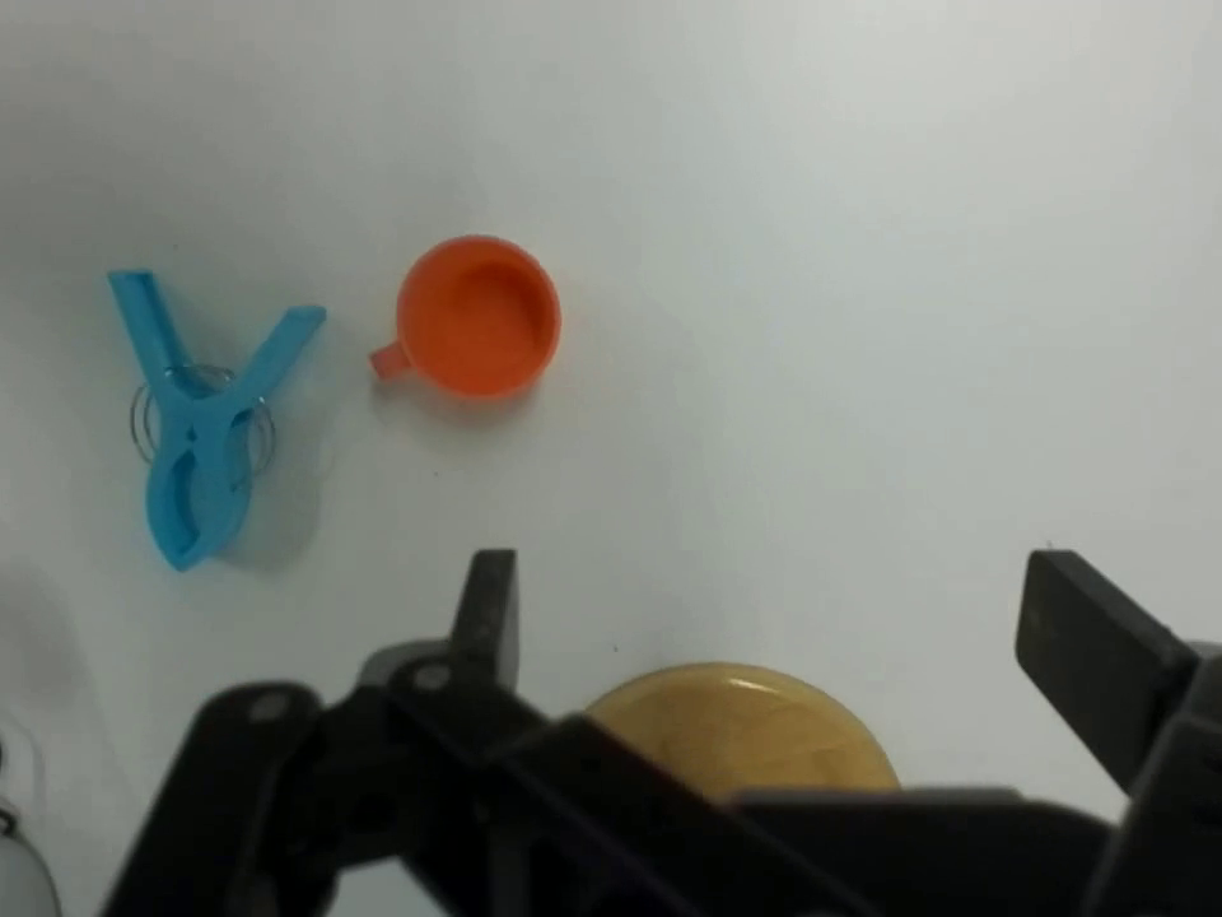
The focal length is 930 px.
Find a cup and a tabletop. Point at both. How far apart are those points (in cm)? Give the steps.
Cup: at (479, 322), depth ≈ 35.2 cm
Tabletop: at (847, 357), depth ≈ 35.9 cm
Difference across the image ≈ 14.1 cm
Depth difference = 35.9 - 35.2 = 0.7 cm
Total distance = √(difference across the image² + depth difference²) = √(14.1² + 0.7²) = 14.1 cm
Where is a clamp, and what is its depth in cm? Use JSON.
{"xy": [199, 431], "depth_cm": 36.5}
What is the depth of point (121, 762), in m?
0.432
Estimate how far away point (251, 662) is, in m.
0.413
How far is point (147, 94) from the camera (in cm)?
35.8
